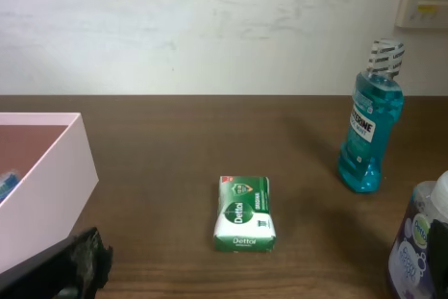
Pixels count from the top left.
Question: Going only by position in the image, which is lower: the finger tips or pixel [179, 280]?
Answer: pixel [179, 280]

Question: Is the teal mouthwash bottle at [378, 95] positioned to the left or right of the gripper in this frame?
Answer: right

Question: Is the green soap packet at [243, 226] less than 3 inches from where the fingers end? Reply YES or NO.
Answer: NO

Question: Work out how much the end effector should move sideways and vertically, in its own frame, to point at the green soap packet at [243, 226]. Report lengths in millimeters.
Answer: 10 millimeters left, 131 millimeters down

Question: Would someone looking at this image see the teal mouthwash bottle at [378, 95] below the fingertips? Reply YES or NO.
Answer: NO

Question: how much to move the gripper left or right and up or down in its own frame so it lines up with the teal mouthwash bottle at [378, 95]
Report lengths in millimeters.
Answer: 130 millimeters right, 32 millimeters down

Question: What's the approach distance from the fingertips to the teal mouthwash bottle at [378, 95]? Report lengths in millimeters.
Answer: 243 millimeters

